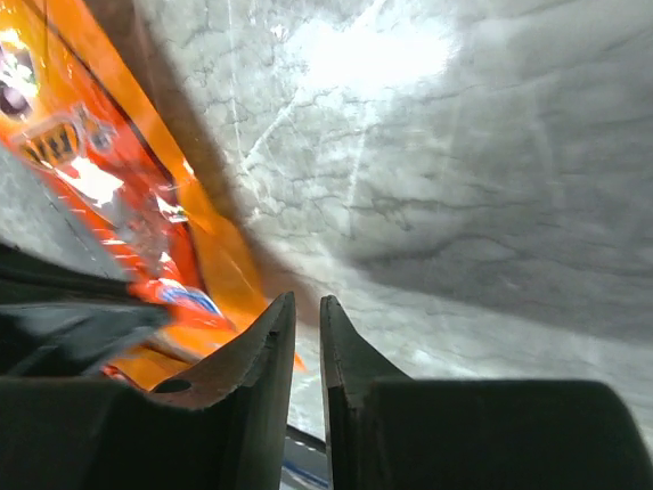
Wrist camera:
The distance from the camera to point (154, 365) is 33.6 centimeters.
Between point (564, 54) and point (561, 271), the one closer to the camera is point (564, 54).
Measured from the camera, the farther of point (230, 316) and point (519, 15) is point (230, 316).
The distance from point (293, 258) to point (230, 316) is 4.2 centimeters.
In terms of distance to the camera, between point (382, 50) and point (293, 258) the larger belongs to point (293, 258).
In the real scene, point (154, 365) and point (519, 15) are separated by 33.2 centimeters, point to point.
